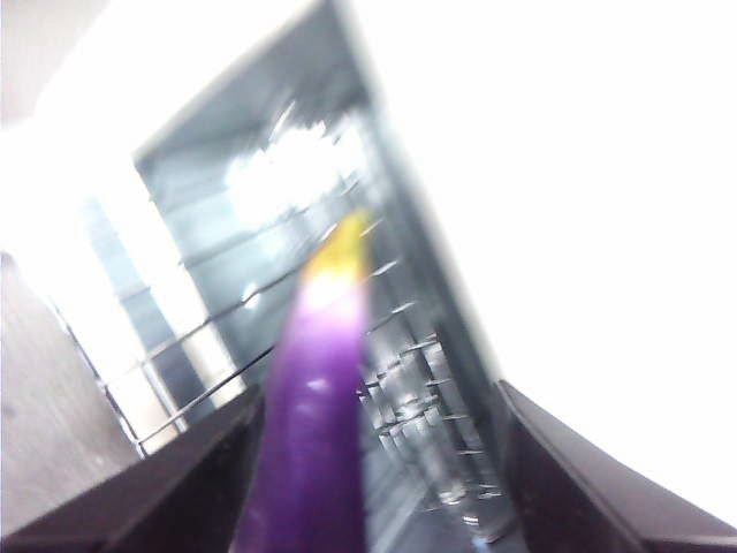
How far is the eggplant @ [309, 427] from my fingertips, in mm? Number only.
63
